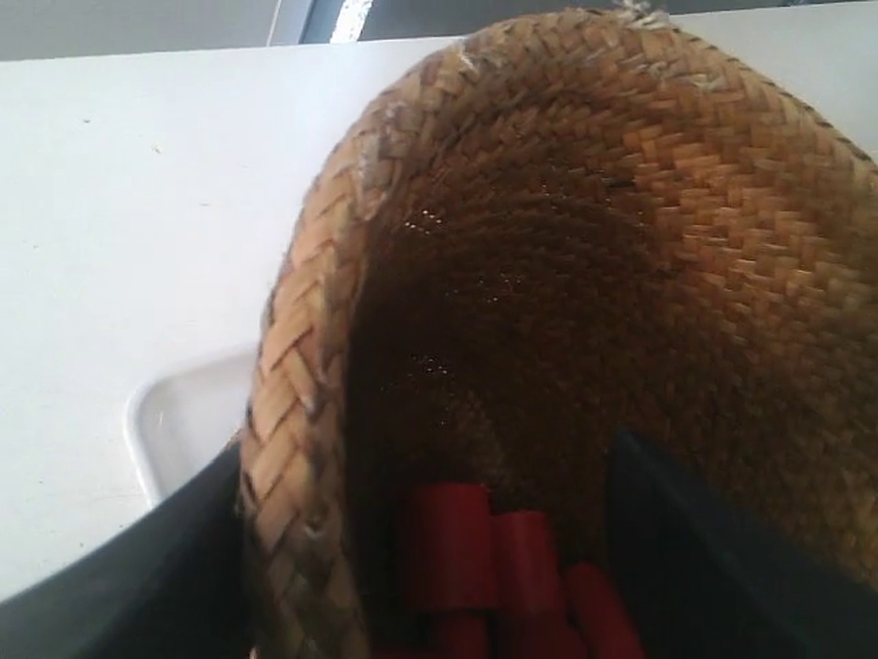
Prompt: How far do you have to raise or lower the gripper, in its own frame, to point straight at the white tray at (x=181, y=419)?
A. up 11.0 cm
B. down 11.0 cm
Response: B

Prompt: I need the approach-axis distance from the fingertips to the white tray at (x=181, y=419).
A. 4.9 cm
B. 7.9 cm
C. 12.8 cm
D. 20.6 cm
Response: D

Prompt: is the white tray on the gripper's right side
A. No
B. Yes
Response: A

